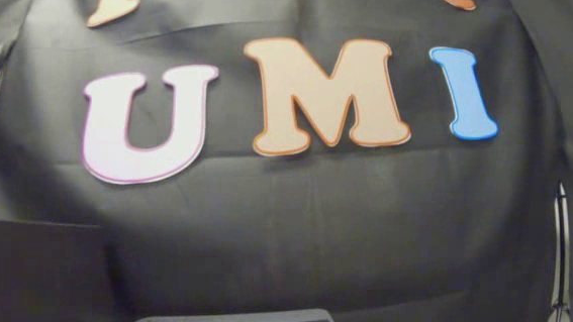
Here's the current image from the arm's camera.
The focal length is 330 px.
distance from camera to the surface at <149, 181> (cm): 57.1
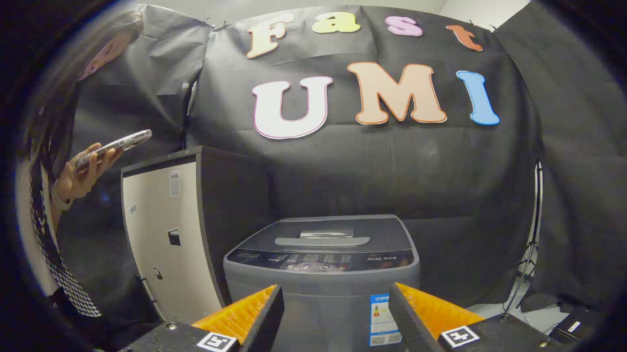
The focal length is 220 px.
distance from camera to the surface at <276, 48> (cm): 80.7
